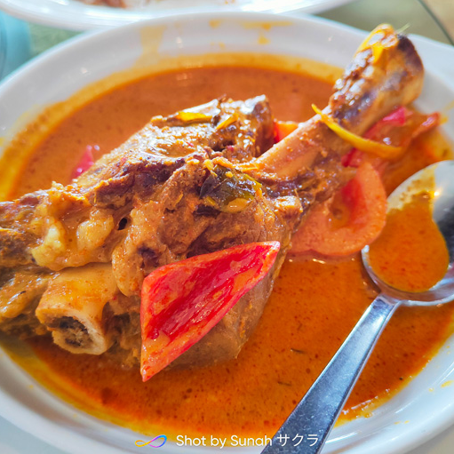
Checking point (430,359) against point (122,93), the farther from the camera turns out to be point (122,93).
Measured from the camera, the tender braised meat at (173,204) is 18.1 centimeters away.
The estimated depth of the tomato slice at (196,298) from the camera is 18.7 centimeters.
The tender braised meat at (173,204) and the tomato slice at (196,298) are 3.3 centimeters apart.
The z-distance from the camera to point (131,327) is 19.8 centimeters.
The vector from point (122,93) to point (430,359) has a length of 20.6 centimeters.
